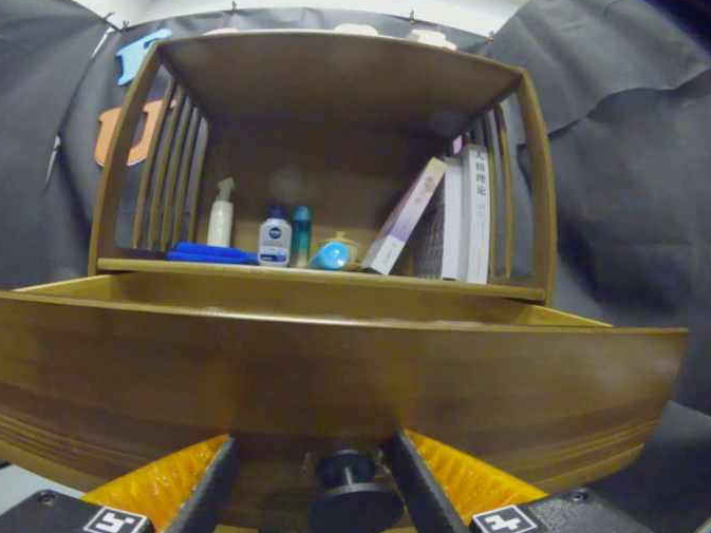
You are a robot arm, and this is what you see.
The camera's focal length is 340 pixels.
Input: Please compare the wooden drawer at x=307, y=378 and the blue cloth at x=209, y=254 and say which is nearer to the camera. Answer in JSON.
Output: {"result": "wooden drawer"}
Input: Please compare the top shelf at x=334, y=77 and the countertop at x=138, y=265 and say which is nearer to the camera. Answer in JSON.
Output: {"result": "countertop"}
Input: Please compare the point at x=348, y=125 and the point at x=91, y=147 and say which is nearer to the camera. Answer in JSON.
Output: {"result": "point at x=348, y=125"}
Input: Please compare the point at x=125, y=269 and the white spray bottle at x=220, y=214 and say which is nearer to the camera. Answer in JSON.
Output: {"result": "point at x=125, y=269"}
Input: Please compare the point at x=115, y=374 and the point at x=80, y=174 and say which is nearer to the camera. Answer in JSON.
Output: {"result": "point at x=115, y=374"}
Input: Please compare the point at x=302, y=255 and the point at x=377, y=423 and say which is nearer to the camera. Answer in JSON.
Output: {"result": "point at x=377, y=423"}
